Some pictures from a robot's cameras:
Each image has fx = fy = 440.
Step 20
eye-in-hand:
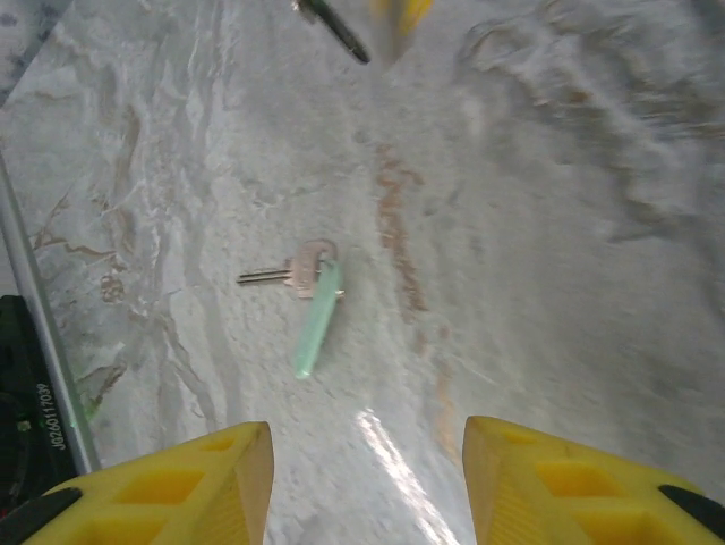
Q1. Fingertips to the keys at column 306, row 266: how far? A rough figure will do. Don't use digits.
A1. eleven centimetres

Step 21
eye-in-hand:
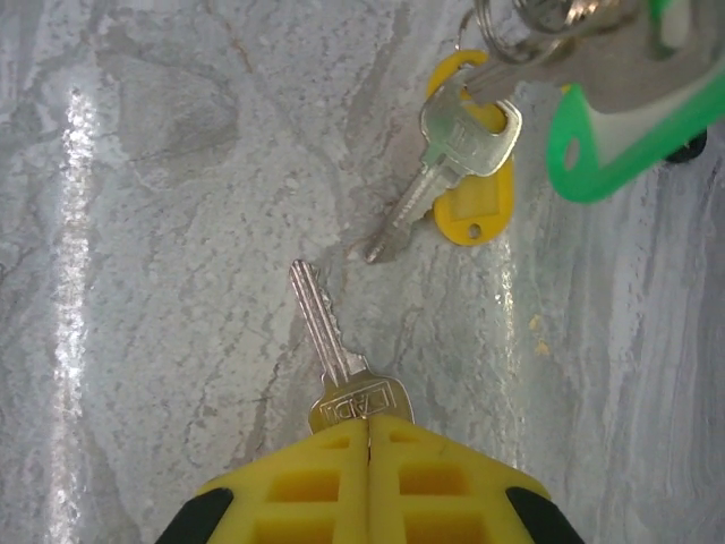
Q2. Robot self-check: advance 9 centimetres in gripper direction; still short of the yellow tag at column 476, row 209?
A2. no

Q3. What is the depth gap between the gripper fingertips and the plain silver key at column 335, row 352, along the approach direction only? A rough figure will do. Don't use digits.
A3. two centimetres

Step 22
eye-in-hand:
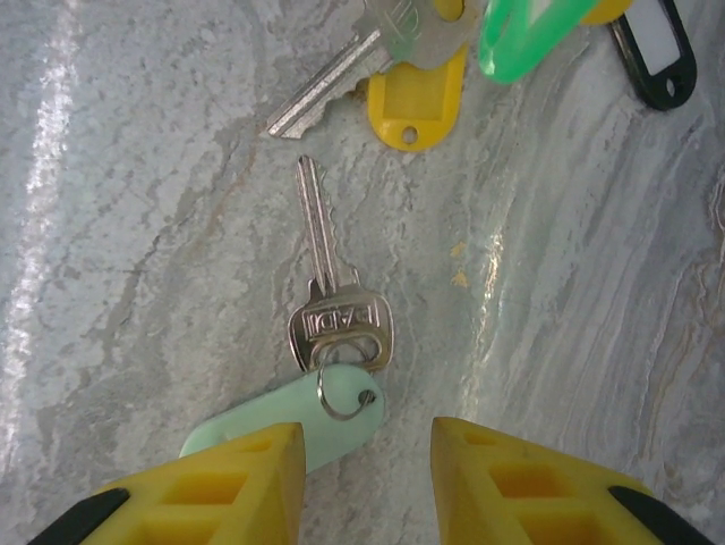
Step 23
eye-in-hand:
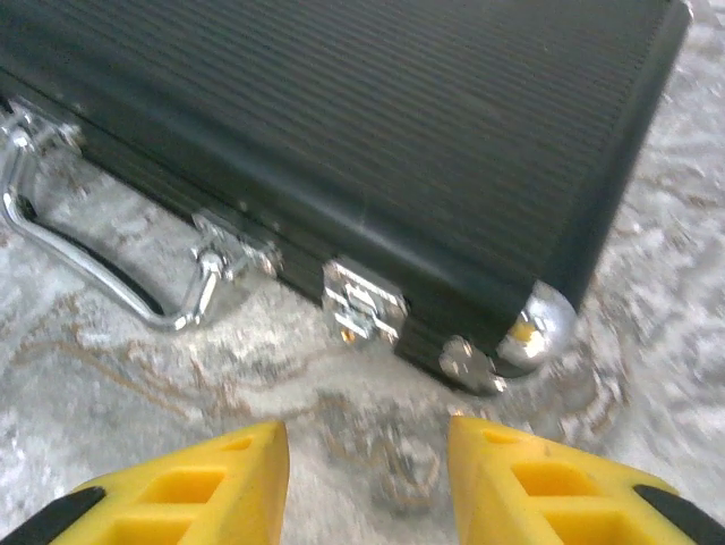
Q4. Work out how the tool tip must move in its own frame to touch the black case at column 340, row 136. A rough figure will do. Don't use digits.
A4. left: one centimetre, then up: five centimetres, then forward: seven centimetres

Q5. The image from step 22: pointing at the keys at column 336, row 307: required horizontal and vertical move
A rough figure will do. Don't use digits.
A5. left: one centimetre, then up: two centimetres

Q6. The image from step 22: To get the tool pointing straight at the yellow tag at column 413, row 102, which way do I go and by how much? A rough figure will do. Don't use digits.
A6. right: one centimetre, then up: six centimetres

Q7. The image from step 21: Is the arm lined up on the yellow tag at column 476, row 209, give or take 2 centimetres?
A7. no

